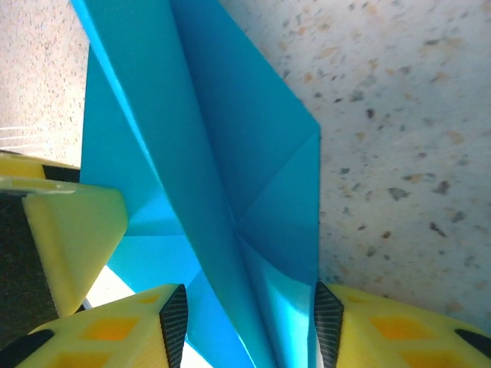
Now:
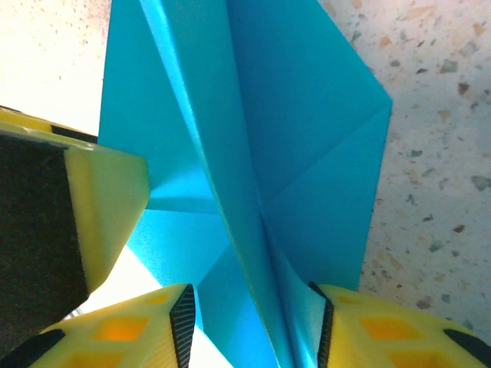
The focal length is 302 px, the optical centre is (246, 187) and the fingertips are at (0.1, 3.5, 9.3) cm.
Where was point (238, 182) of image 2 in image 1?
[204, 206]
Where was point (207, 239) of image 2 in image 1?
[187, 257]
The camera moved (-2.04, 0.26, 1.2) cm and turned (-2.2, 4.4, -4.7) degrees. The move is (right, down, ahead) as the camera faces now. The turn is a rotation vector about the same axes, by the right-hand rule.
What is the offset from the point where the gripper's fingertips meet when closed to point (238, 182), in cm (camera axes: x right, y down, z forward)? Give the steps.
Same point in image 1: (204, 206)
Lens distortion: small
Corrected for the turn = (204, 206) rotated by (2.2, -4.4, 4.7) degrees = (179, 190)
Disparity in x = 179 − 238 = -59 px
Pixels from centre = 179 − 246 = -67 px
Depth = (focal length × move right − pixels from centre × move ahead) ÷ disparity = (302 × (-2.04) − (-67) × 1.2) ÷ (-59) = (-616.08 − (-80.4)) ÷ (-59) = -535.68 ÷ (-59) = 9.1 cm
Right of the camera = (x − centre x) × depth ÷ focal length = (238 − 246) × 9.1 ÷ 302 = -0.2 cm
Down from the camera = (y − centre y) × depth ÷ focal length = (182 − 187) × 9.1 ÷ 302 = -0.2 cm
From the fingertips = (right, down, depth) − fingertips = (-0.2, -0.2, 9.1) − (0.1, 3.5, 9.3) = (-0.3, -3.7, -0.2) cm
Between the fingers? no
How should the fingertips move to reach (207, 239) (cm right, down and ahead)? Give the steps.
Same point in image 1: (187, 257)
Lens distortion: small
Corrected for the turn = (187, 257) rotated by (2.2, -4.4, 4.7) degrees = (158, 240)
Disparity in x = 158 − 207 = -49 px
Pixels from centre = 158 − 246 = -88 px
Depth = (focal length × move right − pixels from centre × move ahead) ÷ disparity = (302 × (-2.04) − (-88) × 1.2) ÷ (-49) = (-616.08 − (-105.6)) ÷ (-49) = -510.48 ÷ (-49) = 10.4 cm
Right of the camera = (x − centre x) × depth ÷ focal length = (207 − 246) × 10.4 ÷ 302 = -1.3 cm
Down from the camera = (y − centre y) × depth ÷ focal length = (239 − 187) × 10.4 ÷ 302 = 1.8 cm
From the fingertips = (right, down, depth) − fingertips = (-1.3, 1.8, 10.4) − (0.1, 3.5, 9.3) = (-1.4, -1.7, 1.1) cm
Between the fingers? no
